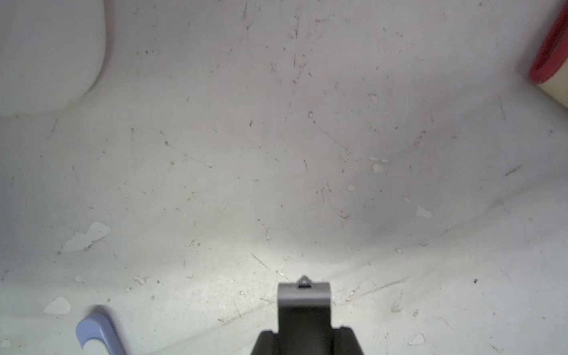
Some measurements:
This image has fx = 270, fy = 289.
The picture puts the surface at (x=455, y=288) at a depth of 14.9 cm.
The z-distance from the camera to the surface at (x=180, y=64) is 16.2 cm.
The segment joining the surface at (x=112, y=224) and the surface at (x=455, y=288) has a length of 20.9 cm.
The z-distance from the camera to the surface at (x=536, y=327) is 14.5 cm.
The surface at (x=536, y=327) and the surface at (x=56, y=207) are 29.6 cm apart.
